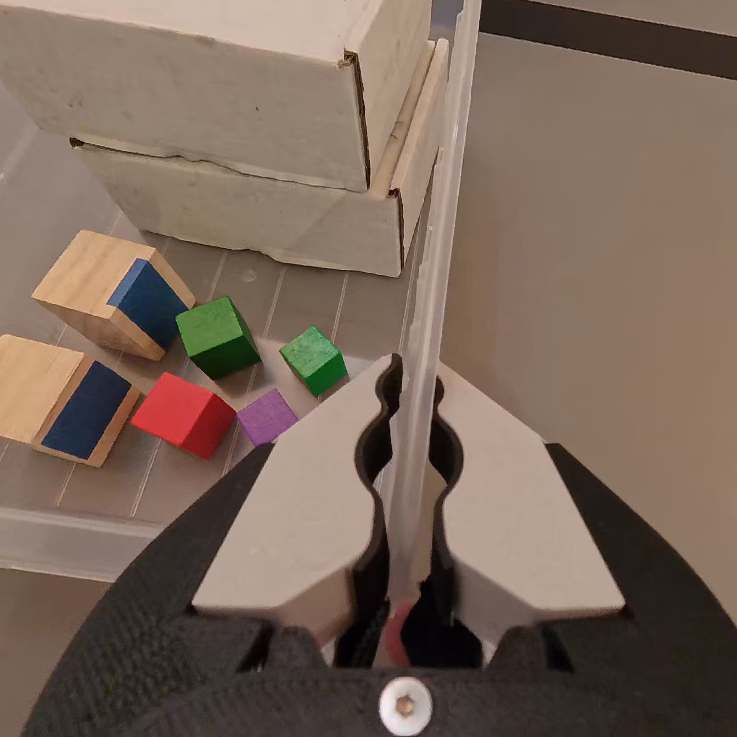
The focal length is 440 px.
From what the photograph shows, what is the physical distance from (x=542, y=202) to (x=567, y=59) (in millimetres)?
132

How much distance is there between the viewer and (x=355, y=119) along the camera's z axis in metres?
0.159

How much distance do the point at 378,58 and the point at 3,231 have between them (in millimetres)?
221

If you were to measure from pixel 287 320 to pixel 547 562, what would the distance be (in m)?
0.191

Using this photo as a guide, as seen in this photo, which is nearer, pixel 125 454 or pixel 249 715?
pixel 249 715

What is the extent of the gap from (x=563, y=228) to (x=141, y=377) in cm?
23.6

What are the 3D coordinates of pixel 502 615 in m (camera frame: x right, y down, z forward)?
(0.020, 0.038, 0.062)

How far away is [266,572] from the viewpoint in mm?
68

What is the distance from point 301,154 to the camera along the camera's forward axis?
17.9cm

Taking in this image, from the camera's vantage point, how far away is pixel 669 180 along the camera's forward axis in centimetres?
25.3

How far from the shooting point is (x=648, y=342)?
0.685 feet

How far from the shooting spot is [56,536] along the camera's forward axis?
0.487 feet

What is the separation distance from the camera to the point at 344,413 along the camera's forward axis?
104 mm

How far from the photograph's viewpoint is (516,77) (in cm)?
30.5

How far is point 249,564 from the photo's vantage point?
69mm

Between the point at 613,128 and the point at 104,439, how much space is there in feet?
1.091

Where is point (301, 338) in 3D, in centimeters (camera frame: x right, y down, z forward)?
(-2.9, -1.2, 20.4)

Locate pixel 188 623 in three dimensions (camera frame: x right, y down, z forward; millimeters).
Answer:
(-25, 36, 61)

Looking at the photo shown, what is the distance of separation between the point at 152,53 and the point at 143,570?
0.554 feet
